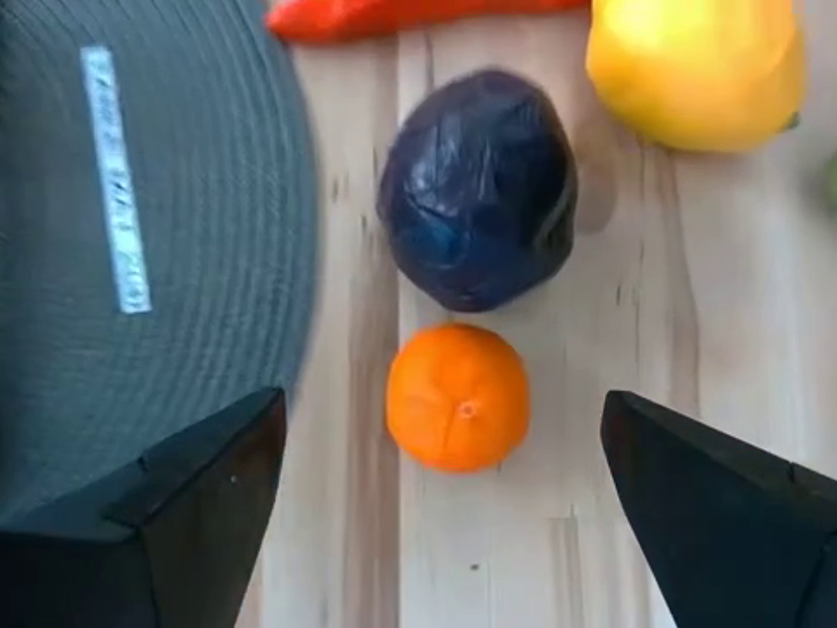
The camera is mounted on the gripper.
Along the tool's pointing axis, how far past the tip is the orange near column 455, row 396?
41 mm
